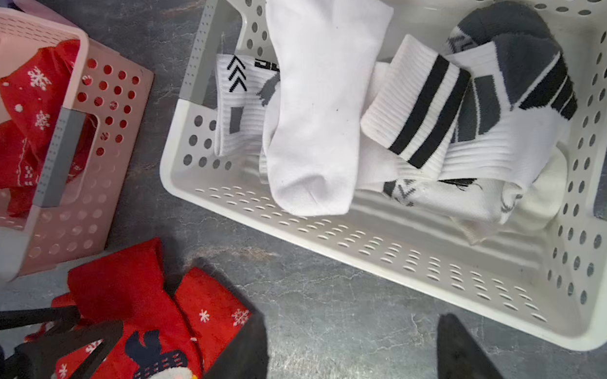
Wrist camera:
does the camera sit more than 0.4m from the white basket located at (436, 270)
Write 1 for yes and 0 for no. 0
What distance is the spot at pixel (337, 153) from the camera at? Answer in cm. 21.1cm
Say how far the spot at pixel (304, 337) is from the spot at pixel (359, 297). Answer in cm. 6.1cm
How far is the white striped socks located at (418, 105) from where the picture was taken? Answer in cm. 19.9cm
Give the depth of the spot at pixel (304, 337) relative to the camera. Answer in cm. 30.3cm
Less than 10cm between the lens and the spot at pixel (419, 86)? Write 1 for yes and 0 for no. 0
